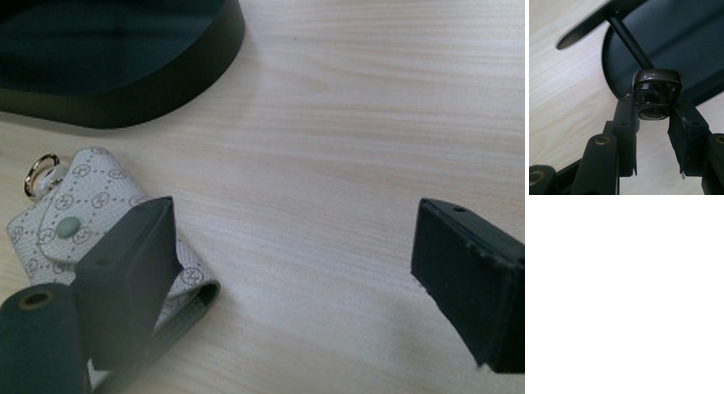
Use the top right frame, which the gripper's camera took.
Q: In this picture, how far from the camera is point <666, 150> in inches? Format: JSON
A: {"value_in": 11.3}
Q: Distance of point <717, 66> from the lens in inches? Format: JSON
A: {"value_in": 9.9}
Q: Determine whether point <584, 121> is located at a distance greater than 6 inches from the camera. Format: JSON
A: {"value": true}
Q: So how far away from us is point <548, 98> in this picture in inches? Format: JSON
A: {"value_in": 10.8}
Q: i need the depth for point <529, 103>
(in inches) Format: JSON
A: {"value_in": 10.9}
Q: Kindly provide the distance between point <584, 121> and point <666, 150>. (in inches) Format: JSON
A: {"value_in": 5.3}
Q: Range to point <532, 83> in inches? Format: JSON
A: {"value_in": 10.6}
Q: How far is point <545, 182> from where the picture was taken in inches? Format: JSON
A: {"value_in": 2.1}
